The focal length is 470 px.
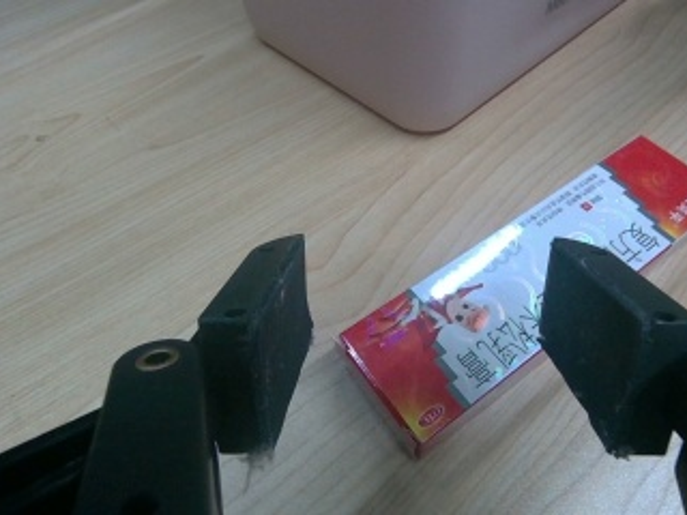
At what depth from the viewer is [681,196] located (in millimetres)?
150

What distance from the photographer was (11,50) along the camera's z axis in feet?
0.965

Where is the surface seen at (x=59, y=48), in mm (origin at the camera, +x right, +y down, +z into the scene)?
(-167, -124, 290)

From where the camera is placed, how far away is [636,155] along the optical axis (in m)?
0.163

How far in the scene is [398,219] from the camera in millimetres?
189

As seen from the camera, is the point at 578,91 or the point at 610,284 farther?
the point at 578,91

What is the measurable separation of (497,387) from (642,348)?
6.0 centimetres

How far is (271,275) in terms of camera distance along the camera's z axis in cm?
8.7

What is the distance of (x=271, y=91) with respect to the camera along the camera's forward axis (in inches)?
9.69

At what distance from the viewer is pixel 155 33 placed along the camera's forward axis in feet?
0.951

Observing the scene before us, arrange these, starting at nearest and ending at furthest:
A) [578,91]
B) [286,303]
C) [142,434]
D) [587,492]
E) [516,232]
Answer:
[142,434]
[286,303]
[587,492]
[516,232]
[578,91]

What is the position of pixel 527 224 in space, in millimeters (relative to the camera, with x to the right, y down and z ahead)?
(61, -11, 151)

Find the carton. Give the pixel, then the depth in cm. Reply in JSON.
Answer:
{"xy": [531, 290], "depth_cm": 13.7}

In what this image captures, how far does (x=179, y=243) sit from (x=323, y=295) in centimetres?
6.6

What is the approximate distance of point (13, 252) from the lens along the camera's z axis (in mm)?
203

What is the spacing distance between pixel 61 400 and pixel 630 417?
0.552 feet

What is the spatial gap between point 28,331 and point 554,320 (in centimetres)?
18.0

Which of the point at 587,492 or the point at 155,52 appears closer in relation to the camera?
the point at 587,492
